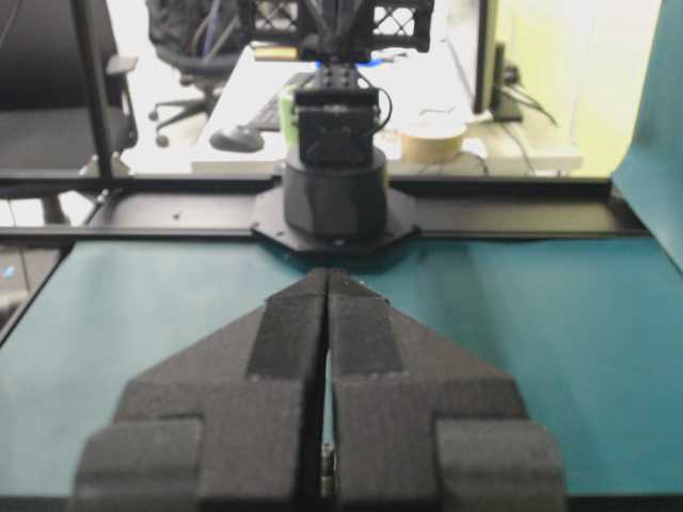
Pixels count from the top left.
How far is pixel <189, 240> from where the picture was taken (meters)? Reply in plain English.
The z-distance from the camera to pixel <189, 240> is 0.763 meters.
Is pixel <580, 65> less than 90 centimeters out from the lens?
no
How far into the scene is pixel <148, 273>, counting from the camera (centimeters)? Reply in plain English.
Pixel <148, 273> has a depth from the camera of 70.2 centimeters.
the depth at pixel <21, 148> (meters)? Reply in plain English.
Looking through the camera, pixel <21, 148> is about 1.745 meters away.
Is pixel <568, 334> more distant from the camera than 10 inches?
yes
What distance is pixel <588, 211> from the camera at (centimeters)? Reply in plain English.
The range from the camera to pixel <588, 211> is 82.4 centimeters.
